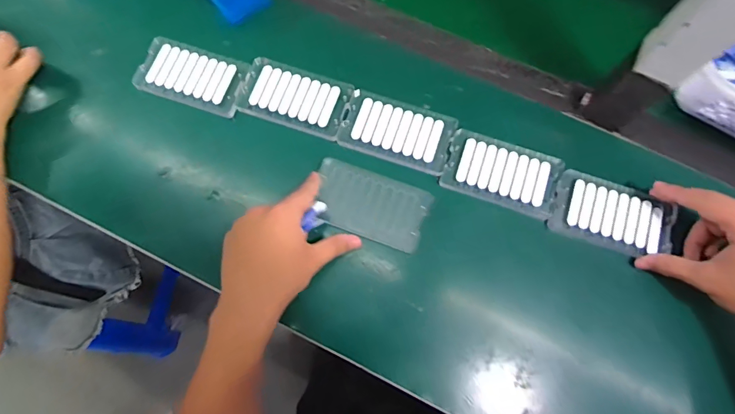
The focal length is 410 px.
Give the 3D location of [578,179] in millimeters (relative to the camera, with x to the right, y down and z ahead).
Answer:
(228, -29, 442)

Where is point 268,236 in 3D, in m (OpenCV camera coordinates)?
(-0.089, 0.027, 0.369)

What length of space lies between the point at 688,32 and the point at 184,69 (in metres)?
0.491

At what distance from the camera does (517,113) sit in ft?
1.551

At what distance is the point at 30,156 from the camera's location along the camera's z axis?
45.2 centimetres

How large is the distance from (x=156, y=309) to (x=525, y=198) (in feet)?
3.113

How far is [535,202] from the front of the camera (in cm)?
43.6

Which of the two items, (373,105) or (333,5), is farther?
(333,5)

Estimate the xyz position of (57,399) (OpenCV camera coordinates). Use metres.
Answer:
(-0.875, 0.541, 1.158)

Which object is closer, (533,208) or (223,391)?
(223,391)

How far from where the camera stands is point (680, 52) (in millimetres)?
345

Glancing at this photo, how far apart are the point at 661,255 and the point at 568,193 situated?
10.5 centimetres

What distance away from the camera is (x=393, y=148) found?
45.2 centimetres

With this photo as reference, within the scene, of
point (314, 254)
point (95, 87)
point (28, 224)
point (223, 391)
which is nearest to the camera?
point (223, 391)

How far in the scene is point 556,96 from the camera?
1.576 ft

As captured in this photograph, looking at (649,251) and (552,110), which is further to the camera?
(552,110)

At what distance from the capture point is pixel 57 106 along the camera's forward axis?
0.471m

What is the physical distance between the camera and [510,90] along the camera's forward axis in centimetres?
47.8

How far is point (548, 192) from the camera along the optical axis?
17.35 inches

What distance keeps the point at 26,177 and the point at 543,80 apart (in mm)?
592

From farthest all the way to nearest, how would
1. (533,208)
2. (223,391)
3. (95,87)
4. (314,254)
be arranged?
(95,87), (533,208), (314,254), (223,391)

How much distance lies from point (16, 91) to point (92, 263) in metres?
0.336

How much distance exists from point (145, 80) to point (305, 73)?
0.596ft
